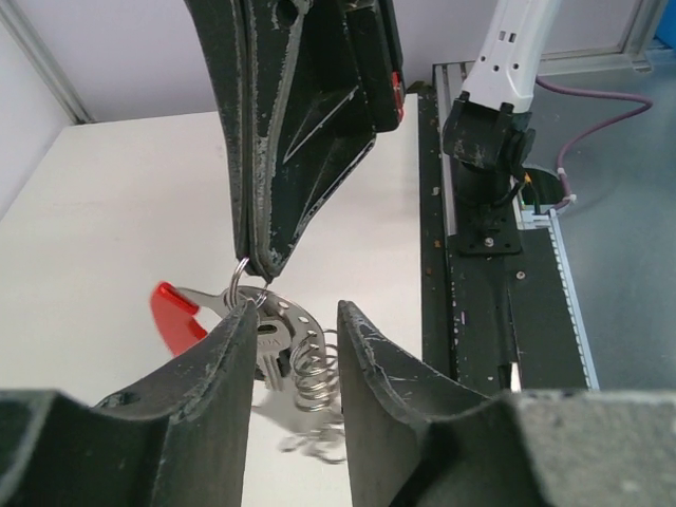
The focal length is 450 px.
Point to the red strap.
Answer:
[170, 313]

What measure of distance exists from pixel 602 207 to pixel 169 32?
0.73 meters

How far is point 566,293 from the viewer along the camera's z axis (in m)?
0.51

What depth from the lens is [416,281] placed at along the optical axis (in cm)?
55.4

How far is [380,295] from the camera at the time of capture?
0.55 meters

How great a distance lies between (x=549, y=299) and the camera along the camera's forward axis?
1.672ft

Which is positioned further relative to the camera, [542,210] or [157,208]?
[157,208]

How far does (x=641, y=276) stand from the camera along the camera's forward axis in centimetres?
51.5

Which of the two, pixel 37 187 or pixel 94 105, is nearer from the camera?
pixel 37 187

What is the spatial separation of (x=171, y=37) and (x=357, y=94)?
2.471 feet

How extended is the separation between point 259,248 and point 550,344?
425 millimetres

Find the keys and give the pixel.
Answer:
(277, 351)

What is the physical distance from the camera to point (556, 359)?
47.0 centimetres

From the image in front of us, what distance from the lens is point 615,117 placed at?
663 mm

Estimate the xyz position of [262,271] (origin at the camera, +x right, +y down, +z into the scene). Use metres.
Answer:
(-0.025, 0.006, 0.145)

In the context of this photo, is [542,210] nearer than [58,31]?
Yes

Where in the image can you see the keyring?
(239, 284)

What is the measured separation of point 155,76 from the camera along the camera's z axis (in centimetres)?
84.7

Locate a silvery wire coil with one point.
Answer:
(315, 370)

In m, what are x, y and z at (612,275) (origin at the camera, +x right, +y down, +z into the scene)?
(0.298, 0.024, 0.519)

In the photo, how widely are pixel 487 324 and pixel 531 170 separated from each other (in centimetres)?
24.3
